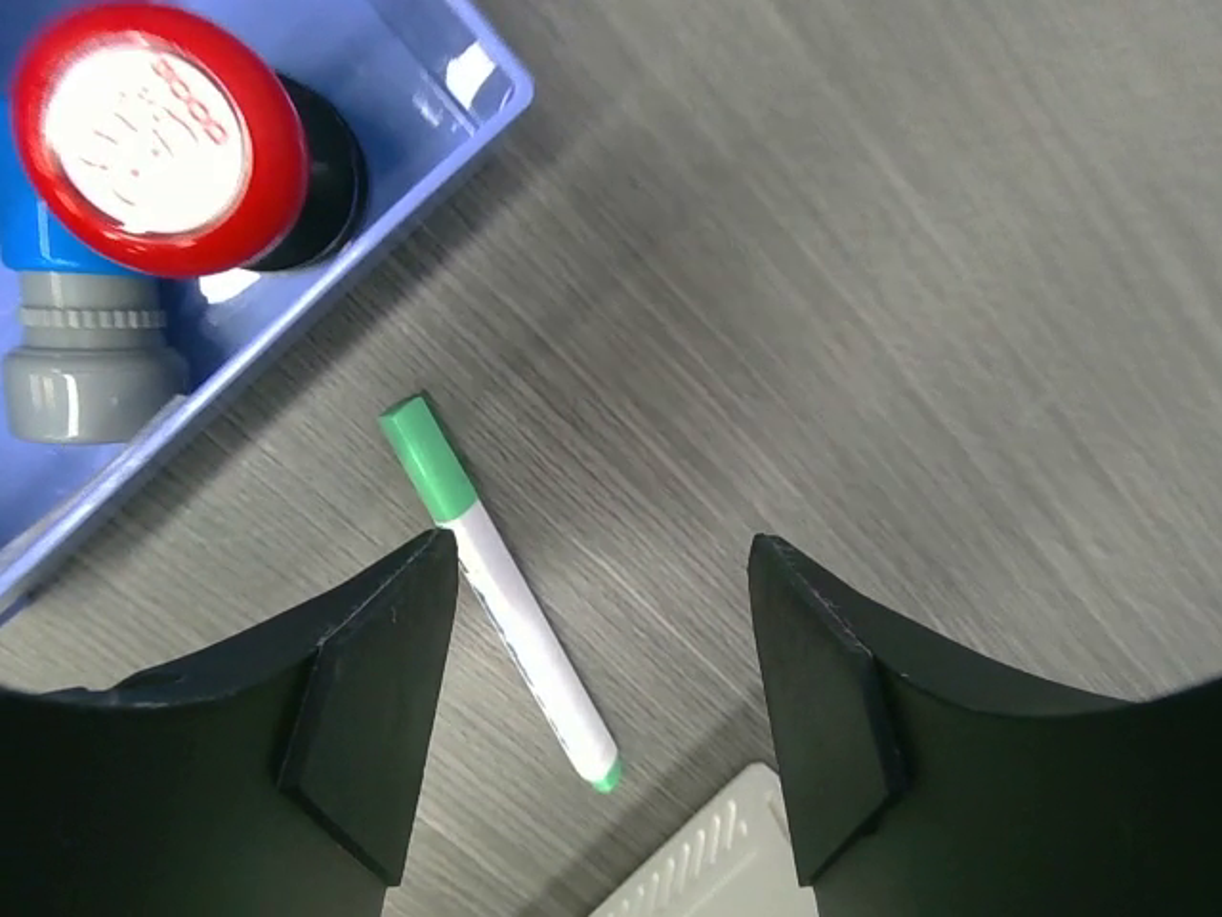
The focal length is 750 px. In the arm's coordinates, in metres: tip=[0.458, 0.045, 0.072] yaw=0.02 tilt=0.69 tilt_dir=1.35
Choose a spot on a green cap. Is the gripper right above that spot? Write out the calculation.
Green cap: at (430, 463)
Spot straight below the gripper: (566, 486)
Error right in the image: about -0.035 m
Error up in the image: about 0.010 m
Image right, in the arm's axes = (cos(yaw), sin(yaw)) = (cos(0.02), sin(0.02)) = (1.000, 0.020)
Image up, in the arm's axes = (-sin(yaw), cos(yaw)) = (-0.020, 1.000)
Move = error right * image right + error up * image up = -0.035 * (1.000, 0.020) + 0.010 * (-0.020, 1.000) = (-0.035, 0.009) m
Target = tip + move = (0.458, 0.045) + (-0.035, 0.009) = (0.423, 0.054) m
Length of the move = sqrt((-0.035)^2 + 0.009^2) = 0.036 m
Lined up (within 0.02 m)? 0.036 >= 0.02, so no
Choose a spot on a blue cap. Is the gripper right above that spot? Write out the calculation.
Blue cap: at (35, 243)
Spot straight below the gripper: (566, 486)
Error right in the image: about -0.103 m
Error up in the image: about 0.059 m
Image right, in the arm's axes = (cos(yaw), sin(yaw)) = (cos(0.02), sin(0.02)) = (1.000, 0.020)
Image up, in the arm's axes = (-sin(yaw), cos(yaw)) = (-0.020, 1.000)
Move = error right * image right + error up * image up = -0.103 * (1.000, 0.020) + 0.059 * (-0.020, 1.000) = (-0.104, 0.057) m
Target = tip + move = (0.458, 0.045) + (-0.104, 0.057) = (0.354, 0.102) m
Length of the move = sqrt((-0.104)^2 + 0.057^2) = 0.119 m
Lined up (within 0.02 m)? 0.119 >= 0.02, so no
